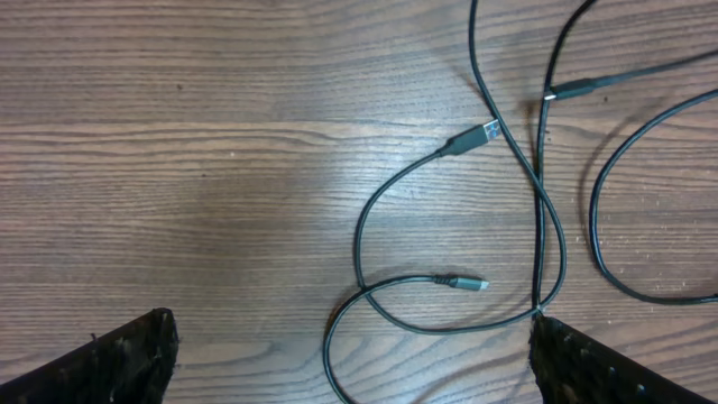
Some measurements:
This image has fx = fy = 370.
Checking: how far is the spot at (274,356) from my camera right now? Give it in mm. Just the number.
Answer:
272
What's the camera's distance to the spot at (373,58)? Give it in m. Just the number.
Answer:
0.269
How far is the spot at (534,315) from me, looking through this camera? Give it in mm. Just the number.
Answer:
285
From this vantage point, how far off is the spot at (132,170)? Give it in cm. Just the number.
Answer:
26.0
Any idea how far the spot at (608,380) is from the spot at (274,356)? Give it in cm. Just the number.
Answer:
24.6
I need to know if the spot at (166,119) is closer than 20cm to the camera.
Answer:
No
